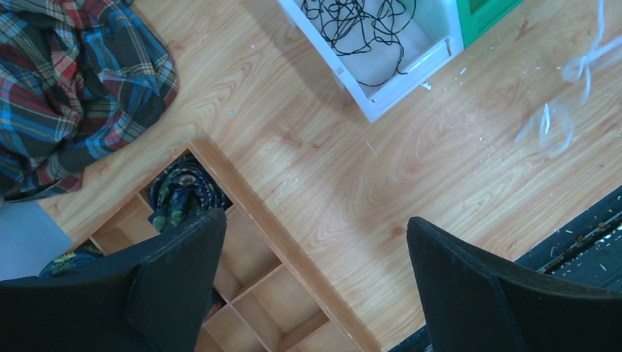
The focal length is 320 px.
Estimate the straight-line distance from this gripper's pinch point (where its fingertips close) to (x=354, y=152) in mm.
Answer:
237

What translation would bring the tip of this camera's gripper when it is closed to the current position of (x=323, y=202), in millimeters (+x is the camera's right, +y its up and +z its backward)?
(9, -9, -238)

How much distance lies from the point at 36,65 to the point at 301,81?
0.302m

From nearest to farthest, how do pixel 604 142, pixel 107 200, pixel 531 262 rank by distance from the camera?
pixel 604 142 → pixel 531 262 → pixel 107 200

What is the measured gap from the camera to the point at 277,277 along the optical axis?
15.81 inches

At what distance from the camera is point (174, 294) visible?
9.9 cm

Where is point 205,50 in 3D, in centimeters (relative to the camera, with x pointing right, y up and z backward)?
(-13.4, 15.6, -38.0)

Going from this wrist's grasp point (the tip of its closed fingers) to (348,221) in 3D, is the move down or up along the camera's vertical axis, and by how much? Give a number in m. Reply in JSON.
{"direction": "down", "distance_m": 0.033}

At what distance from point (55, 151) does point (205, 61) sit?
0.681ft

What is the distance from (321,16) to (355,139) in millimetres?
143

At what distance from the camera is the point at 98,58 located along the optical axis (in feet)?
1.176

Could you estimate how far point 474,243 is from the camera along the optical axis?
374 millimetres

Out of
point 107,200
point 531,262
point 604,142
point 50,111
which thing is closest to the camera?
point 50,111

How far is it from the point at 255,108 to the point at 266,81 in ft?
0.116

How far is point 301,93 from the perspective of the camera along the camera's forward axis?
37.5 cm

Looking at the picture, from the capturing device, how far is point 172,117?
394 millimetres

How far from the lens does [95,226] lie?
37.4 centimetres

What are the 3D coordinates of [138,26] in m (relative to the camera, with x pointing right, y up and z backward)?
(-0.204, 0.175, -0.360)

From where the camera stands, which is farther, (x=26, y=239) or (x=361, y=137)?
(x=26, y=239)

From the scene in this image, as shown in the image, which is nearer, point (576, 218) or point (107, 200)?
point (576, 218)

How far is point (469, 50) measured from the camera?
350 mm

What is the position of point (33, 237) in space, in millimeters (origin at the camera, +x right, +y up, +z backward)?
(-386, -79, -426)

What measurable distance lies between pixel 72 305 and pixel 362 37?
1.188ft

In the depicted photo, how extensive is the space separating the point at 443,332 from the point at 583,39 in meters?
0.392

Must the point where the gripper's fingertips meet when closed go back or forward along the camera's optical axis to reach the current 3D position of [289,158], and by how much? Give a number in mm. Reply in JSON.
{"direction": "forward", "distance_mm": 236}

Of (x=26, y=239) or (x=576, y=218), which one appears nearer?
(x=576, y=218)

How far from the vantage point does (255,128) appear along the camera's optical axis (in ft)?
1.265
